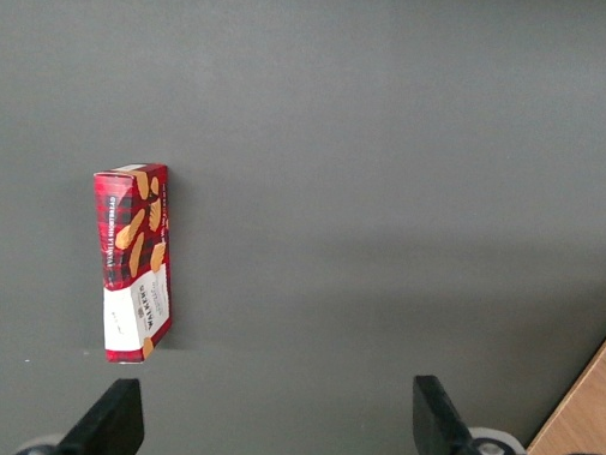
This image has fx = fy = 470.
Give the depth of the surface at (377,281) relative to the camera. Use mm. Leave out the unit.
567
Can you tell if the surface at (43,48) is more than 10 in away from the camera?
yes
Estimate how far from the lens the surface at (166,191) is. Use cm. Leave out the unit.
53.1
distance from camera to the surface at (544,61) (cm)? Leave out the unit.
51.0
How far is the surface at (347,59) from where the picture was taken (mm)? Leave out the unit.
507
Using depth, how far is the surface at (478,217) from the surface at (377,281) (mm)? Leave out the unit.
141
